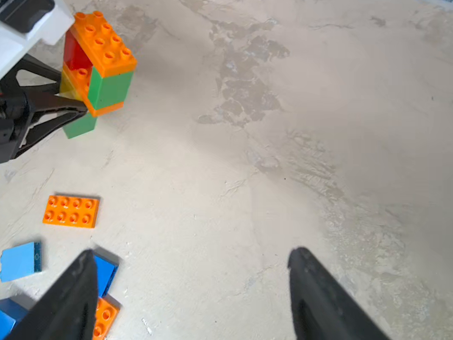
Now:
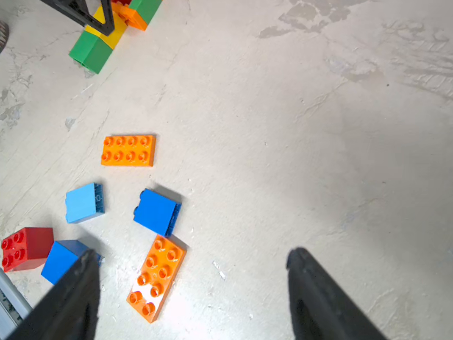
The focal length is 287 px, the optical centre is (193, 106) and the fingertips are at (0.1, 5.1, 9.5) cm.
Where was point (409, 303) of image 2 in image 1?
out of view
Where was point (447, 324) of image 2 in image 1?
out of view
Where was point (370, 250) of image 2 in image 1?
[262, 308]
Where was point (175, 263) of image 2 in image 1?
[108, 321]
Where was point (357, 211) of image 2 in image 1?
[256, 277]
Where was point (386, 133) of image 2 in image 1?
[280, 216]
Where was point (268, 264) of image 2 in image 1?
[188, 320]
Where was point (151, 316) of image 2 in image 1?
out of view
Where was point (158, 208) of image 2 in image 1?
[102, 268]
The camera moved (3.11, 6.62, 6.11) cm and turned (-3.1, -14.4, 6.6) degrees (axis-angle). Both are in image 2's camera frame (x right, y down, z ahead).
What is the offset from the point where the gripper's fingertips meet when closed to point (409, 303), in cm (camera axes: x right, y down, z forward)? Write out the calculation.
In image 1: out of view, so can't triangulate
Depth ≈ 21.2 cm
Right of the camera ≈ 16.0 cm
Down from the camera ≈ 13.6 cm
From the fingertips = (right, down, depth) - fingertips = (16.0, 13.6, 21.2) - (0.1, 5.1, 9.5) = (15.9, 8.5, 11.7) cm
Between the fingers? no
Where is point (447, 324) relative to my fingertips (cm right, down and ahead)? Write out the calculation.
In image 1: out of view, so can't triangulate
Depth ≈ 20.1 cm
Right of the camera ≈ 17.9 cm
Down from the camera ≈ 14.3 cm
From the fingertips = (right, down, depth) - fingertips = (17.9, 14.3, 20.1) - (0.1, 5.1, 9.5) = (17.8, 9.2, 10.6) cm
Between the fingers? no
